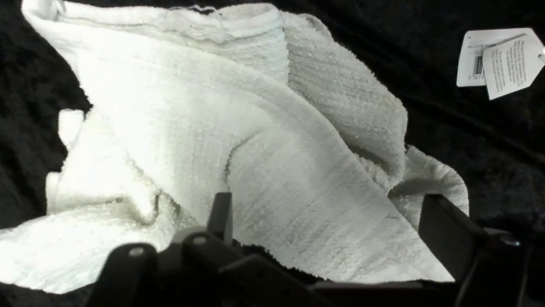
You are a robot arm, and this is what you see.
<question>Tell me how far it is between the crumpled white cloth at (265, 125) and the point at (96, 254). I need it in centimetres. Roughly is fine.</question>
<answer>11 cm</answer>
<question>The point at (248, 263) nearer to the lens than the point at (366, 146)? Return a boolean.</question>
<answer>true</answer>
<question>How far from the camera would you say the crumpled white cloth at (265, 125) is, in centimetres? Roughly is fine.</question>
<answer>17 cm</answer>
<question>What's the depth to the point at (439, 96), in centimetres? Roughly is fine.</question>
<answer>22 cm</answer>
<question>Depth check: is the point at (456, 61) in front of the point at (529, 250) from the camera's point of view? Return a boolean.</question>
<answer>false</answer>
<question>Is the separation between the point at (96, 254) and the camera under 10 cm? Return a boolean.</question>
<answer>false</answer>
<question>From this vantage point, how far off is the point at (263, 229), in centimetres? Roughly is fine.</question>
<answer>18 cm</answer>
